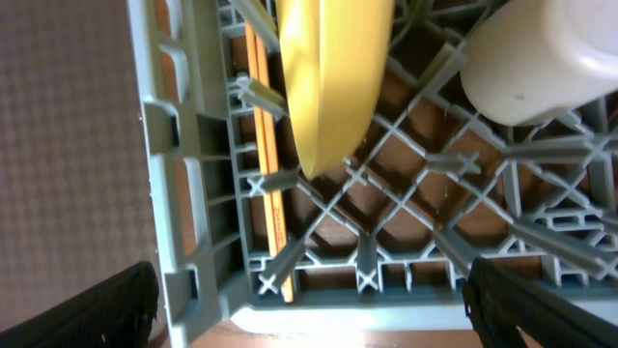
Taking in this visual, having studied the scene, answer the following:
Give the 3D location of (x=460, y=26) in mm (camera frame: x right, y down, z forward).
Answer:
(112, -106, 226)

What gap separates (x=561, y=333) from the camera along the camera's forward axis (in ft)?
0.201

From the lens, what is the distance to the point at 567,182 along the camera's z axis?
0.203 m

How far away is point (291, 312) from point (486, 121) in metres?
0.199

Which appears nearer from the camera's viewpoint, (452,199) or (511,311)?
(511,311)

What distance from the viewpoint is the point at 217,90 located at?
23.7 cm

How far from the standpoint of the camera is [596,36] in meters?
0.122

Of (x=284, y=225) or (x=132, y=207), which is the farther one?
(x=132, y=207)

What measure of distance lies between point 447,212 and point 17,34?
1.395 ft

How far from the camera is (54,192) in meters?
0.303

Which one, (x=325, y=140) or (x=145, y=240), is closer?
(x=325, y=140)

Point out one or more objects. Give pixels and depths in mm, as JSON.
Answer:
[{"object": "wooden chopsticks", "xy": [266, 145], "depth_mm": 241}, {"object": "round yellow plate", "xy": [332, 78], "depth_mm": 86}, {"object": "large grey plastic lattice rack", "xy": [193, 193], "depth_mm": 210}]

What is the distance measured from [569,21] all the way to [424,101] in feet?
0.370

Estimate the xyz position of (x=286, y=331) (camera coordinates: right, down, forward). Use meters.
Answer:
(-0.015, 0.121, 0.238)

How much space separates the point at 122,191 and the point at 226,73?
0.149 meters

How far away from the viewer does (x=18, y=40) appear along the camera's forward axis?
30.3cm

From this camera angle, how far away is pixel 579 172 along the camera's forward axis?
20.3cm

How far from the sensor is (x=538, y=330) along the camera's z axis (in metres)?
0.067
